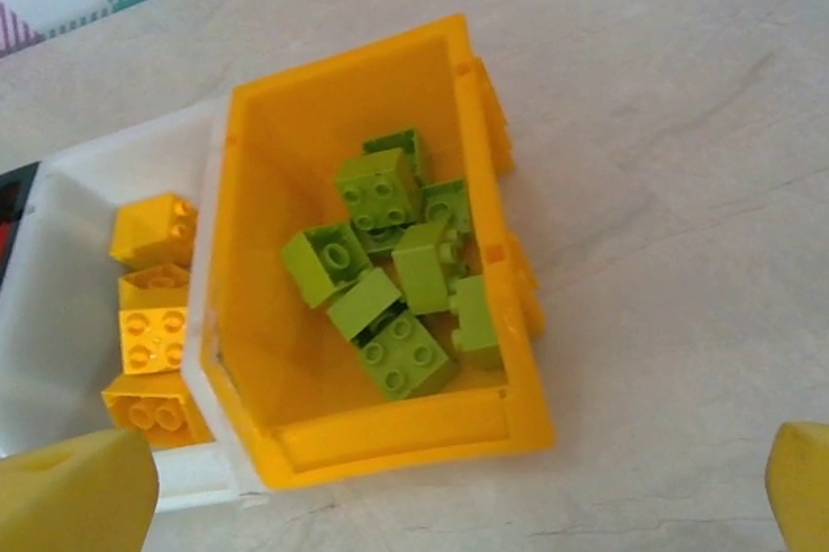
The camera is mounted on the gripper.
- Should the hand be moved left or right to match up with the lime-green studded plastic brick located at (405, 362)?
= left
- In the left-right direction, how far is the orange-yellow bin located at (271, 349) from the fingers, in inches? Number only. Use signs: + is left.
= 3
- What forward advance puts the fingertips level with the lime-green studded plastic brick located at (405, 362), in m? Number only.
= 0.14
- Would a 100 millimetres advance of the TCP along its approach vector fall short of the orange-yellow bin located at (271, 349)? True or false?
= true
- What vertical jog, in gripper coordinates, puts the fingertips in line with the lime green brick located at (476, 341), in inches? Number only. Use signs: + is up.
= -3
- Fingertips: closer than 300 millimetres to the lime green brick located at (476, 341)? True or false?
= true
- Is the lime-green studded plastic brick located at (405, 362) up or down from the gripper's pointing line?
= down
